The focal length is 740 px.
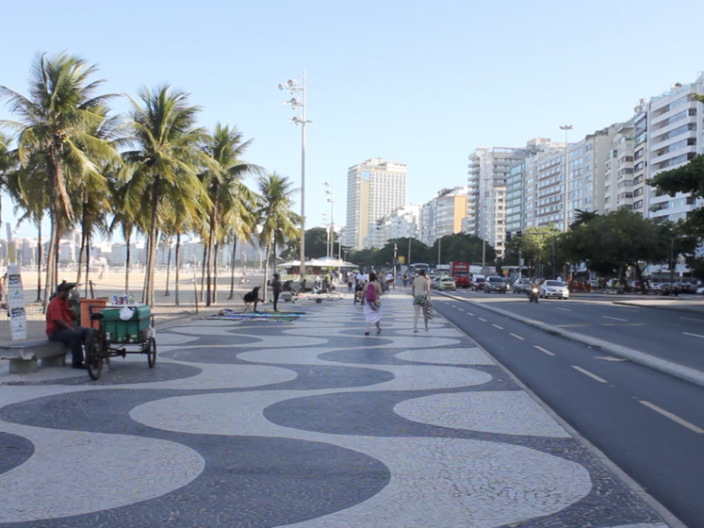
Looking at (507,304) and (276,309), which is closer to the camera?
(276,309)

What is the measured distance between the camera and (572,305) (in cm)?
3961

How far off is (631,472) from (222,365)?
28.0 feet

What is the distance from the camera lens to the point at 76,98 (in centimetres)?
2427

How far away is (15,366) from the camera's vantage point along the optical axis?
11.9 metres

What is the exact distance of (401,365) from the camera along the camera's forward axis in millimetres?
13331

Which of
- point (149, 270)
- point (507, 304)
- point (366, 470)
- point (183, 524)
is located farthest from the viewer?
point (507, 304)

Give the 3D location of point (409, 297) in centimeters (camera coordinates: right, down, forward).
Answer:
(393, 228, 5043)

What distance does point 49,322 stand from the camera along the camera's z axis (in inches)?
496

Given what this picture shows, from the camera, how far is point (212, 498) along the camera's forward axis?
17.8 ft

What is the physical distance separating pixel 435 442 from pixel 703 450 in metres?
2.52

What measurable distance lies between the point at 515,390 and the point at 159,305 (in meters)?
26.4

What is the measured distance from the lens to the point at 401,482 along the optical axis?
581 cm

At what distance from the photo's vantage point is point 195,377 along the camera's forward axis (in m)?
11.7

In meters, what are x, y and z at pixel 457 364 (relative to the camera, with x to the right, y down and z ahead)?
(1.92, 1.83, 13.43)

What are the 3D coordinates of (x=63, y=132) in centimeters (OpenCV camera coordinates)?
(-920, -420, 2423)

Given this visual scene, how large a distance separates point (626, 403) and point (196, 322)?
56.9ft

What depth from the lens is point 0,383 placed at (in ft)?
35.9

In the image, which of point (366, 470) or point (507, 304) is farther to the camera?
point (507, 304)

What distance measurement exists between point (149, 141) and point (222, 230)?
462 inches

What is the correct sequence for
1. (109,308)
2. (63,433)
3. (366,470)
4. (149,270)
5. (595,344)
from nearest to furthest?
(366,470)
(63,433)
(109,308)
(595,344)
(149,270)

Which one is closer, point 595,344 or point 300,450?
point 300,450

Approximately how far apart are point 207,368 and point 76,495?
24.4ft
